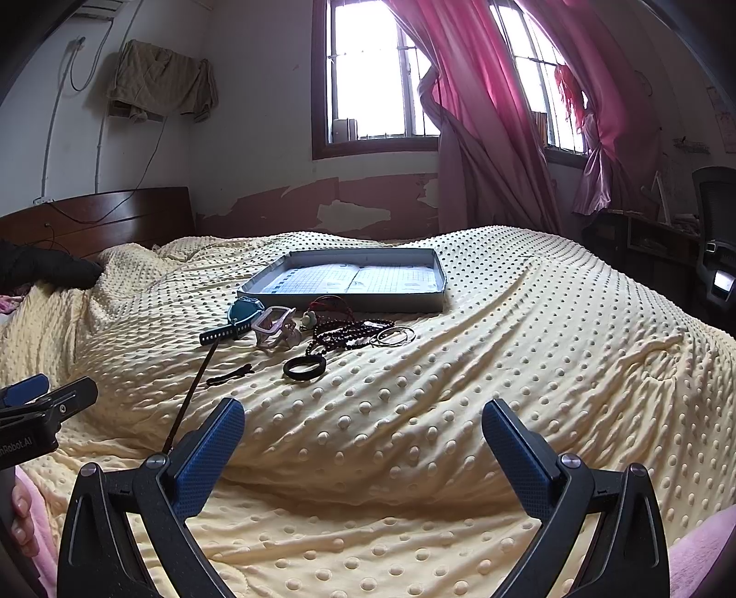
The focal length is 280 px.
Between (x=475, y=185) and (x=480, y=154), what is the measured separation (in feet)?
0.506

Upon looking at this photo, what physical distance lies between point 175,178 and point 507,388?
189.0 cm

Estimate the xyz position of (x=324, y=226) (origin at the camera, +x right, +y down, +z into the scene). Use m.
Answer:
(-0.200, -0.485, 1.398)

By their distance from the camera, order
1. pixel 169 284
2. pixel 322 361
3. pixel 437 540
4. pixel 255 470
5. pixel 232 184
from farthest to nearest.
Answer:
1. pixel 232 184
2. pixel 169 284
3. pixel 322 361
4. pixel 255 470
5. pixel 437 540

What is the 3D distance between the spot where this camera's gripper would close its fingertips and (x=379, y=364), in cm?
14.7

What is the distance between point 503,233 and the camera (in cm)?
68.1

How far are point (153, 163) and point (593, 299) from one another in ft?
6.255

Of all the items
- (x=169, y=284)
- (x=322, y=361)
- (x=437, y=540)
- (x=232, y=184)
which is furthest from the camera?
(x=232, y=184)

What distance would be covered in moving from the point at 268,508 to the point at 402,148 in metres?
1.427

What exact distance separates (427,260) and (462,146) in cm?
89.7

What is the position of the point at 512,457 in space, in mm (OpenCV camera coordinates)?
(50, 46, 78)

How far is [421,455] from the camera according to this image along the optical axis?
20.3cm

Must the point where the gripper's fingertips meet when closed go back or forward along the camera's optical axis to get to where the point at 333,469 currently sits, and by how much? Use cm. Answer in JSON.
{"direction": "forward", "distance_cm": 7.4}

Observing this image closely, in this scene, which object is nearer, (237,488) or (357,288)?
(237,488)

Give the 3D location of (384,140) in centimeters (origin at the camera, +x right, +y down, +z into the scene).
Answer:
(10.5, -88.0, 118.1)

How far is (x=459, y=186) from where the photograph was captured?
3.711 feet

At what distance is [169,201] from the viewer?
1.247 metres

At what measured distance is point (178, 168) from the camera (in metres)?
1.279

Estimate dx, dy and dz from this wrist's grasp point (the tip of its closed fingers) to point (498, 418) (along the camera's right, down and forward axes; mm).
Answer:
(49, 0, -37)

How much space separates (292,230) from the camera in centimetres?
143.8

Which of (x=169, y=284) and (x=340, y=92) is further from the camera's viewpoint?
(x=340, y=92)

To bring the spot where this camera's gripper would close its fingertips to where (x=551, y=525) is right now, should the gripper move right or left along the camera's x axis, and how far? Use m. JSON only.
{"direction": "right", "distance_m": 0.042}

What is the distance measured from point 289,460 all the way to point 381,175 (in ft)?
4.375

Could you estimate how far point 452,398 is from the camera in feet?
0.801

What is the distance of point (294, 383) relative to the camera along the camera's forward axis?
0.263 metres

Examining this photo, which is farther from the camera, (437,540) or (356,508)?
(356,508)

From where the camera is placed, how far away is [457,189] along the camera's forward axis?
1138 mm
